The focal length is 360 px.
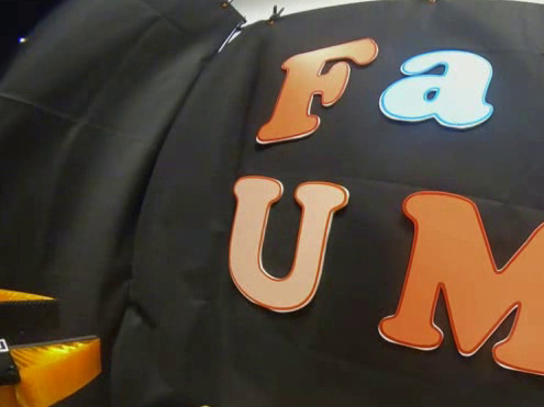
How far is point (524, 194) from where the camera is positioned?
1.481 feet

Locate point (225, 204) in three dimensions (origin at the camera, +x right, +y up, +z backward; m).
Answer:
(-0.111, 0.001, -0.836)

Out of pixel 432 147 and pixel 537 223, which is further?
pixel 432 147

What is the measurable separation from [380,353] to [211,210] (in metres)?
0.52

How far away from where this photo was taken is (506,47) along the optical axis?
54.6 cm

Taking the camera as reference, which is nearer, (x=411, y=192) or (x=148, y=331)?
(x=411, y=192)

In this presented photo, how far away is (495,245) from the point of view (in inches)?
18.16

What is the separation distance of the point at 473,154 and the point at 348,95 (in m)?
0.32

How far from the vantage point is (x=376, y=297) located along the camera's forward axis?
0.57 m

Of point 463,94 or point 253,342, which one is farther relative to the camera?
point 253,342

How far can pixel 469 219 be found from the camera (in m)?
0.50

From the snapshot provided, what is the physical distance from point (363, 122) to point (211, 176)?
1.227 ft

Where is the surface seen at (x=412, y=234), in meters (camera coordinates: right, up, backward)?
(0.236, -0.057, -0.555)

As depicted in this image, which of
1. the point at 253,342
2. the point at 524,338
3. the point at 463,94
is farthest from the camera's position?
the point at 253,342

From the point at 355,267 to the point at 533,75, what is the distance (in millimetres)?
540

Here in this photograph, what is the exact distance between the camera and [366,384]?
551 mm

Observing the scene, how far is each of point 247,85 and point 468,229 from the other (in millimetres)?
699

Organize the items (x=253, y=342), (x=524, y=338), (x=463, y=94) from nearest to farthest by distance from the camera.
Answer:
(x=524, y=338), (x=463, y=94), (x=253, y=342)

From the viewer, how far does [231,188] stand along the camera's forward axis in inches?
33.16

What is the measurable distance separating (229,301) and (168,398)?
0.34m

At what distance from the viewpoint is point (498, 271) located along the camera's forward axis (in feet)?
1.46

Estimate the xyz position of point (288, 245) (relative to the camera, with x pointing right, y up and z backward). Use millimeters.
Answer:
(34, -96, -721)

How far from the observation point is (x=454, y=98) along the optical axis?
0.58m
